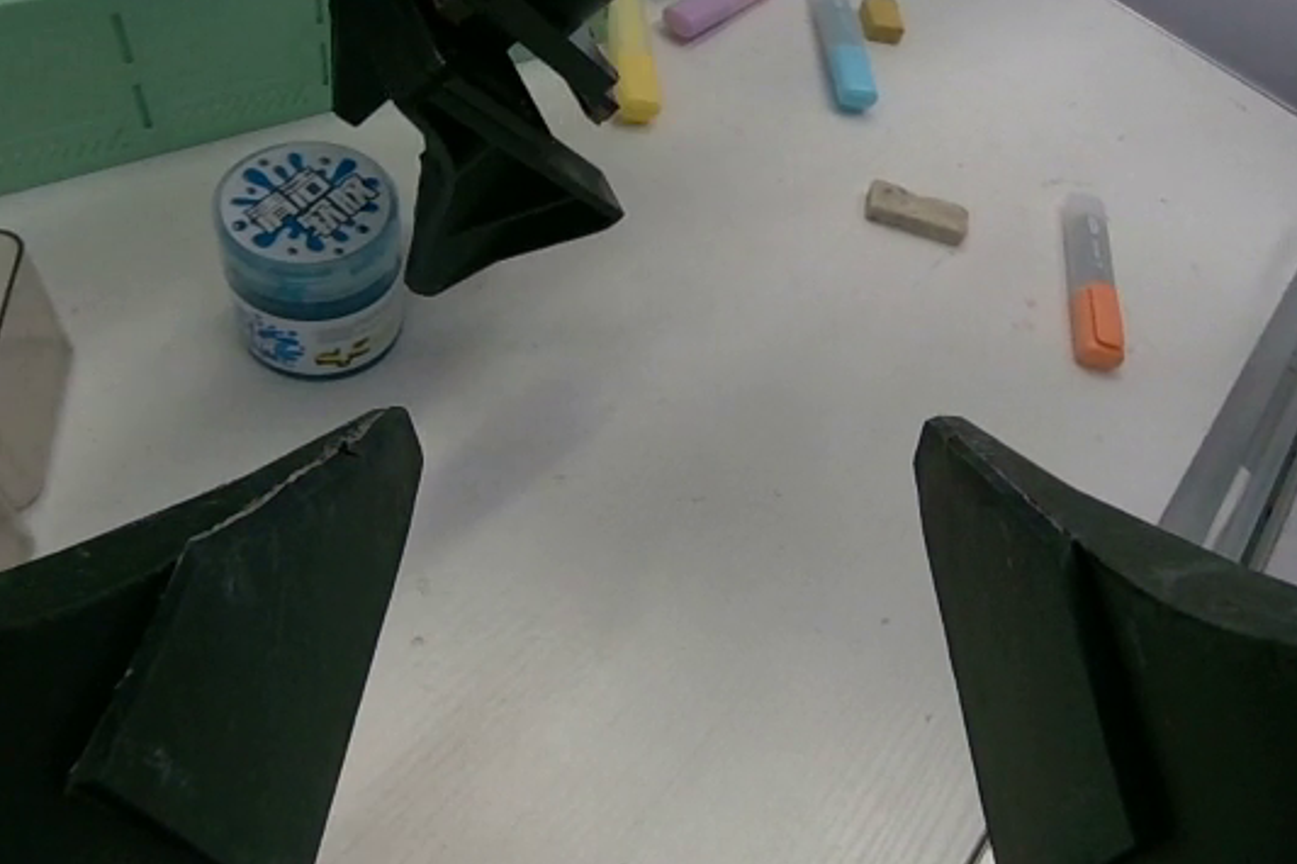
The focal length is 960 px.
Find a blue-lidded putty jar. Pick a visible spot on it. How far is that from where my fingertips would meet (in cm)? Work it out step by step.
Where the fingertips would meet: pixel (662, 435), depth ≈ 14.9 cm
Blue-lidded putty jar: pixel (307, 210), depth ≈ 34.3 cm
Ahead = object depth - fingertip depth = 34.3 - 14.9 = 19.4 cm
Right of the fingertips ≈ -13.5 cm
Down from the fingertips ≈ -5.9 cm
Distance = sqrt(ahead^2 + right^2 + down^2) = sqrt(19.4^2 + (-13.5)^2 + (-5.9)^2) = 24.4 cm
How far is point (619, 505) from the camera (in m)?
0.38
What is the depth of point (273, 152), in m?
0.35
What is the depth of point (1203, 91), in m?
0.67
